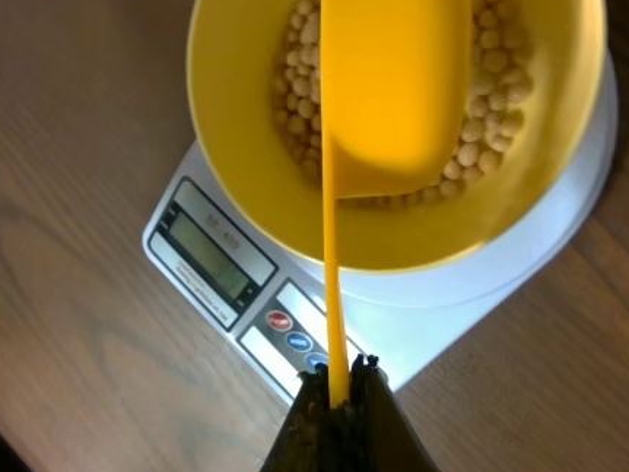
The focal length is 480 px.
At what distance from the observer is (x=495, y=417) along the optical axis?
22.4 centimetres

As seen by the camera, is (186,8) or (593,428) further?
(186,8)

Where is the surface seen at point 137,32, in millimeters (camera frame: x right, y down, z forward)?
(-95, -110, 259)

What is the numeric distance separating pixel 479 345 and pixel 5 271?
1.067 ft

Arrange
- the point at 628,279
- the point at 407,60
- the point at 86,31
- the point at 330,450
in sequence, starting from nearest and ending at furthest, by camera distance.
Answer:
the point at 330,450, the point at 407,60, the point at 628,279, the point at 86,31

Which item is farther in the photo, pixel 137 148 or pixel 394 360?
pixel 137 148

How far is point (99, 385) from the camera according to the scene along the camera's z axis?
0.329m

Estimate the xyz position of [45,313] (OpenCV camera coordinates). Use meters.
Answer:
(-0.188, 0.054, 0.336)

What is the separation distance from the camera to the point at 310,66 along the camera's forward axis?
174 mm

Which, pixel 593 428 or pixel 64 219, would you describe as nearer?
pixel 593 428

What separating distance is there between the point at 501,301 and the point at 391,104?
141 mm

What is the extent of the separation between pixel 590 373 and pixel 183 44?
0.830 ft

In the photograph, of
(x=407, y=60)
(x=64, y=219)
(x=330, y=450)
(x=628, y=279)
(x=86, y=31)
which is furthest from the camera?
(x=64, y=219)

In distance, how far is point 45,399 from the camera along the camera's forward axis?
1.167 feet

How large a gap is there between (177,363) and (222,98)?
192mm

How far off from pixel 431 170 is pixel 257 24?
0.093 metres

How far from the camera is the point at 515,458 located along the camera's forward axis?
224mm

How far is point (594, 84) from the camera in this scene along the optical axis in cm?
11.0

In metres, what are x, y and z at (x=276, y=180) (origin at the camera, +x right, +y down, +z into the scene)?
(-0.013, -0.020, 0.171)

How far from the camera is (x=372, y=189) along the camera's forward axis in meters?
0.114

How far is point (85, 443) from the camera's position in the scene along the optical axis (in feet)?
1.145

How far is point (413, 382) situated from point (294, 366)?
0.201 ft

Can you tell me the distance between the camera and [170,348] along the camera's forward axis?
0.297 metres
